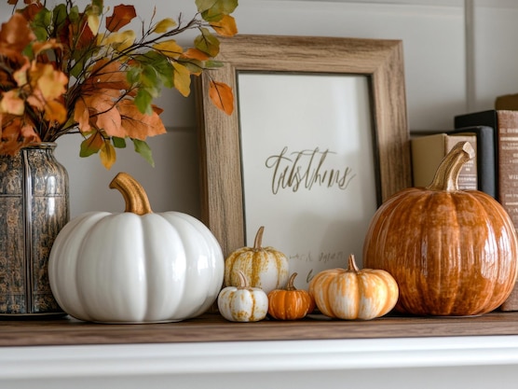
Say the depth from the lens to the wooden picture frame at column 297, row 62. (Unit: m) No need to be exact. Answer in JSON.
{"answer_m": 1.44}
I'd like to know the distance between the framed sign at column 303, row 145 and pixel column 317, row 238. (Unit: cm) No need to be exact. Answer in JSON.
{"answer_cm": 11}
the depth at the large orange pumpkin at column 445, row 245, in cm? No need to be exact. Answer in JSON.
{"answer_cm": 128}
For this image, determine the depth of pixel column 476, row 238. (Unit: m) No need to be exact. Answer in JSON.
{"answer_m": 1.28}
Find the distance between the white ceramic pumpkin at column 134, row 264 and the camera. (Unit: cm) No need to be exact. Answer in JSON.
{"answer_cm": 123}
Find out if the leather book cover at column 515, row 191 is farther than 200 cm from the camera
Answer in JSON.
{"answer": false}
